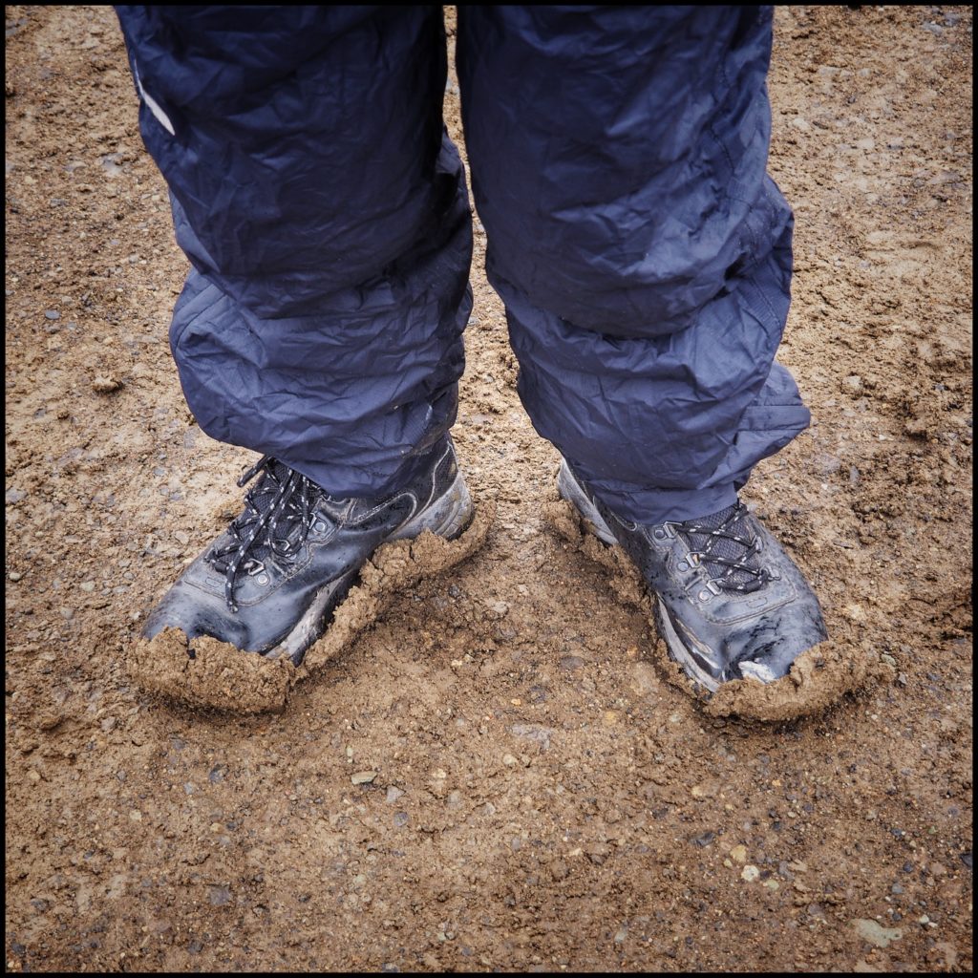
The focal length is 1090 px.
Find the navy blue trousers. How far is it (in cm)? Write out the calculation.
Location: (552, 201)
Opposite edges: (151, 153), (786, 299)
Size in pixels = √((786 − 151)² + (299 − 153)²) = 652 px
True size ≈ 38.0 cm
Depth = focal length × true size ÷ size in pixels = 1090 × 38.0 ÷ 652 = 63.5 cm
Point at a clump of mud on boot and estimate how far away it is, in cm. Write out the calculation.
Location: (280, 676)
Opposite edges: (148, 690), (494, 518)
Size in pixels = √((494 − 148)² + (690 − 518)²) = 386 px
True size ≈ 28.1 cm
Depth = focal length × true size ÷ size in pixels = 1090 × 28.1 ÷ 386 = 79.3 cm
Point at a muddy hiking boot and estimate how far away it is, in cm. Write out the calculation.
Location: (301, 556)
Opposite edges: (146, 638), (459, 474)
Size in pixels = √((459 − 146)² + (638 − 474)²) = 353 px
True size ≈ 26.9 cm
Depth = focal length × true size ÷ size in pixels = 1090 × 26.9 ÷ 353 = 83.1 cm
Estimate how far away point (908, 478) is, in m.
0.913
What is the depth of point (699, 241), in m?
0.629
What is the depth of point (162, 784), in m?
0.770
